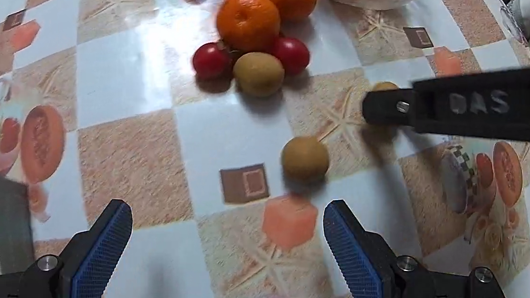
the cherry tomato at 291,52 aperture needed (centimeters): 2.4
